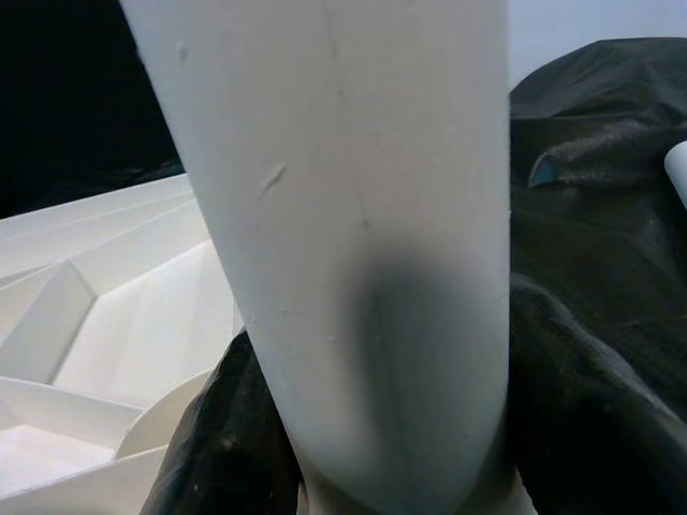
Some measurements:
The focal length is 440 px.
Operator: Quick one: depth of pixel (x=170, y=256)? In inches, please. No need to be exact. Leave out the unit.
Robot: 12
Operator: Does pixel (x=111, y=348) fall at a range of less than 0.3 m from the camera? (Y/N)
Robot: Y
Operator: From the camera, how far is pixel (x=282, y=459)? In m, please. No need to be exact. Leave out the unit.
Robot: 0.06
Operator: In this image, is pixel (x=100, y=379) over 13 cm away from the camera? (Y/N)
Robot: Y
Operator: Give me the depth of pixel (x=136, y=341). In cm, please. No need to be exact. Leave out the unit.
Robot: 24
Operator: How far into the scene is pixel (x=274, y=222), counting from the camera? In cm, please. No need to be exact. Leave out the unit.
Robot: 5
